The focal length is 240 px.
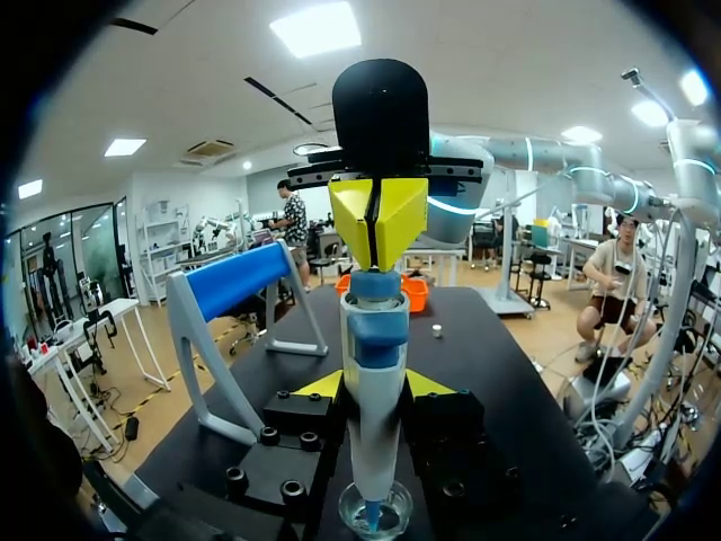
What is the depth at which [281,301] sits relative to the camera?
2.821 meters

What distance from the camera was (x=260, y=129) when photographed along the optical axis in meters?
2.888

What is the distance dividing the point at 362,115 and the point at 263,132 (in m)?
4.122

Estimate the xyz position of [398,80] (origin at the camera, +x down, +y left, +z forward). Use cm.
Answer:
(-13.7, -1.8, 11.9)

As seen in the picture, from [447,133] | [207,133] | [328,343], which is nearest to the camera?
[328,343]

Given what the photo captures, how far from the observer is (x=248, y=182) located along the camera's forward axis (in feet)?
17.942

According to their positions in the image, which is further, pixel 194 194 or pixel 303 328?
pixel 194 194

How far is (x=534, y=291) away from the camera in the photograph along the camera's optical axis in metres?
2.880

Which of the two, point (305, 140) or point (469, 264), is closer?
point (305, 140)

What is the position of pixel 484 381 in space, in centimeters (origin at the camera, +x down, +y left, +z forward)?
(19.7, -22.4, 40.5)

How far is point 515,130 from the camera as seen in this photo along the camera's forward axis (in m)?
3.029

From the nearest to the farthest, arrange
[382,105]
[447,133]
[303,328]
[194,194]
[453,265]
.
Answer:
[382,105]
[303,328]
[453,265]
[447,133]
[194,194]

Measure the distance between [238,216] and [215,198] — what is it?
2414mm

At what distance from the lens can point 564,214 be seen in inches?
164.70

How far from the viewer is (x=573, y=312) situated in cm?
213.9

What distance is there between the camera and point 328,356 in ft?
1.745

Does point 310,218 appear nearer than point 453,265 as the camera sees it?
No

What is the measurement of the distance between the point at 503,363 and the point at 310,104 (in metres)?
3.369

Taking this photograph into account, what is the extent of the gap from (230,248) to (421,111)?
3.703 meters

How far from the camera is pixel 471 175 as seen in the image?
13.9 centimetres

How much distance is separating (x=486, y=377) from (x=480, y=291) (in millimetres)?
2622

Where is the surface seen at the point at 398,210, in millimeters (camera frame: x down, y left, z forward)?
(-26, -10, 84)

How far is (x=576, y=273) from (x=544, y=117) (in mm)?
2845
